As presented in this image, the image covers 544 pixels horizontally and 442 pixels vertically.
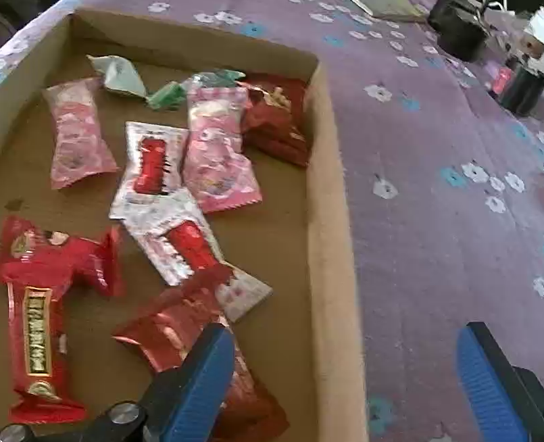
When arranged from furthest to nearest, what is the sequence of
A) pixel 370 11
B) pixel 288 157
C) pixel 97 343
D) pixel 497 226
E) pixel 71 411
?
pixel 370 11
pixel 497 226
pixel 288 157
pixel 97 343
pixel 71 411

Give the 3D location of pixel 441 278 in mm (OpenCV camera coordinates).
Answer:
(105, 36, 243)

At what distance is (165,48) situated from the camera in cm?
28.7

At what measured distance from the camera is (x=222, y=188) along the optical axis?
224 millimetres

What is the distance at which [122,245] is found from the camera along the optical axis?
19.9cm

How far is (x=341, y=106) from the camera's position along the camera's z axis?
0.327 metres

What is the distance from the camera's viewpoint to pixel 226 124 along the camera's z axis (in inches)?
9.64

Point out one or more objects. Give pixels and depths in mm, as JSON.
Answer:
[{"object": "desk", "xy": [433, 129], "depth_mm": 344}, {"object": "shallow cardboard tray", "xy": [330, 251], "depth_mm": 206}, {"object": "dark red pack", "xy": [278, 115], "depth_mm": 257}, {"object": "crinkled red pack", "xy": [176, 325], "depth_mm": 167}, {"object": "long red bar", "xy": [38, 325], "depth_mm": 145}]

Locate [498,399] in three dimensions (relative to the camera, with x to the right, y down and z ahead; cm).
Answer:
(4.8, 4.0, 7.6)

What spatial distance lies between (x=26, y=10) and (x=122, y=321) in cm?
124.9

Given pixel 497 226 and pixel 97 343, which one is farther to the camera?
pixel 497 226

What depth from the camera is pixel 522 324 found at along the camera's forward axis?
0.767ft

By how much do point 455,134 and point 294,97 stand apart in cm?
16.6

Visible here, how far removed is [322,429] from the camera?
166mm

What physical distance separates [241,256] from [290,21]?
29.5 centimetres

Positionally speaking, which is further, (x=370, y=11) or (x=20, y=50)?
(x=370, y=11)

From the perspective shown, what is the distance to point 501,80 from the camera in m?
0.407
